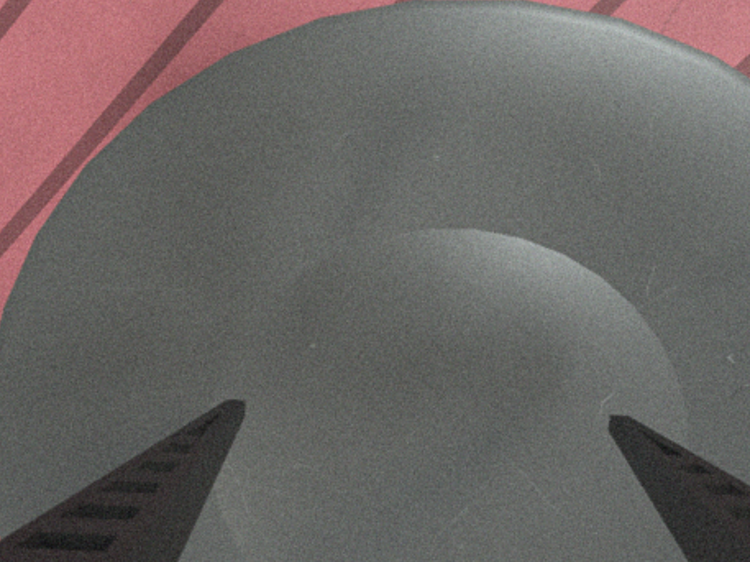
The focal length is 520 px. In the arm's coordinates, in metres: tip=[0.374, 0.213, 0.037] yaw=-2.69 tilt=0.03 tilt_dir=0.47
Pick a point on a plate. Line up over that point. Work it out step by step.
Plate: pixel (461, 331)
Going straight down, the gripper lands at: (424, 373)
Error right in the picture ≈ 0.010 m
Error up in the picture ≈ 0.013 m
Picture right, in the arm's axes = (cos(yaw), sin(yaw)) = (cos(-2.69), sin(-2.69)) = (-0.900, -0.436)
Picture up, in the arm's axes = (-sin(yaw), cos(yaw)) = (0.436, -0.900)
Move = error right · picture right + error up · picture up = 0.010 · (-0.900, -0.436) + 0.013 · (0.436, -0.900) = (-0.003, -0.016) m
Goal = tip + move = (0.374, 0.213) + (-0.003, -0.016) = (0.371, 0.197) m
Length of the move = √((-0.003)² + (-0.016)²) = 0.016 m
Lined up before moving (within 0.02 m)? 0.016 < 0.02, so yes
